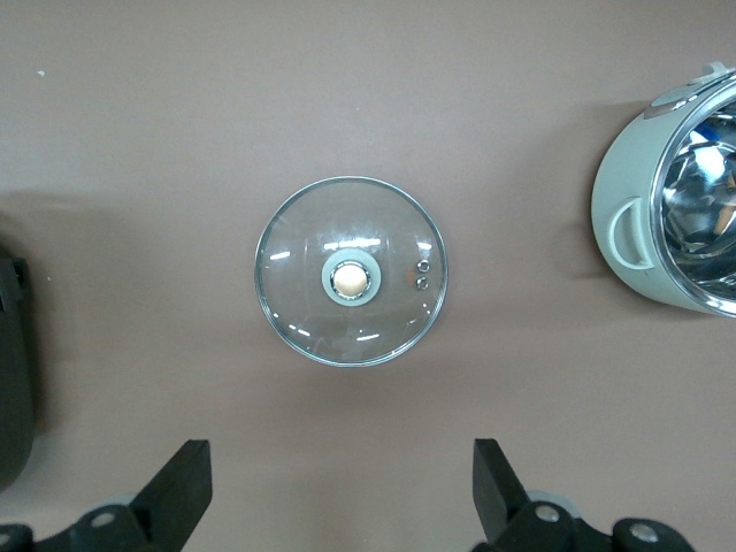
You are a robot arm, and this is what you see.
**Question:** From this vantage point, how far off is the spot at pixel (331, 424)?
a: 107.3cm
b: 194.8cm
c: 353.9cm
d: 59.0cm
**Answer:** d

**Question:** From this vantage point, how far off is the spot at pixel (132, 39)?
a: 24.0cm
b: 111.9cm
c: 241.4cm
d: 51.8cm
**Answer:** d

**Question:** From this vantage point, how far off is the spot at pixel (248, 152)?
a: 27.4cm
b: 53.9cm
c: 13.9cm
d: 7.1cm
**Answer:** b

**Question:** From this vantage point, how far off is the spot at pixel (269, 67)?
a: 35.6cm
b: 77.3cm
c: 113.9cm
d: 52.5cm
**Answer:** d

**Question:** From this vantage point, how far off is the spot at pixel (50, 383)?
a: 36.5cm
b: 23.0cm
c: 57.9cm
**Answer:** c

